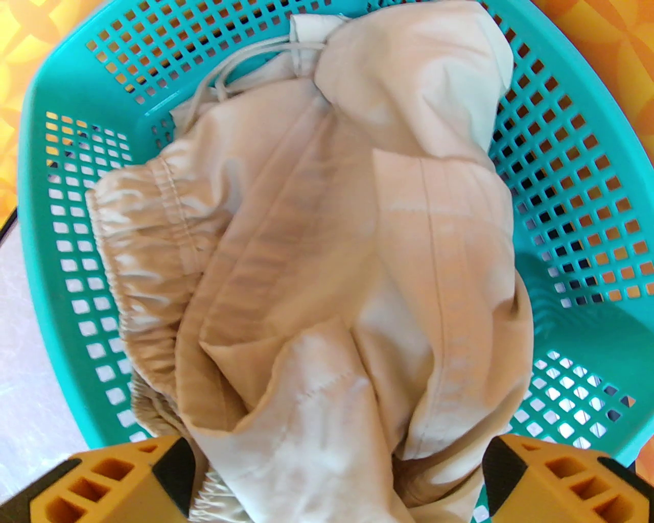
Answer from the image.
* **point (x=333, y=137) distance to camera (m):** 0.152
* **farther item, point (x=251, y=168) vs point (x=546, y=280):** point (x=546, y=280)
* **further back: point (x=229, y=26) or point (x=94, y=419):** point (x=229, y=26)
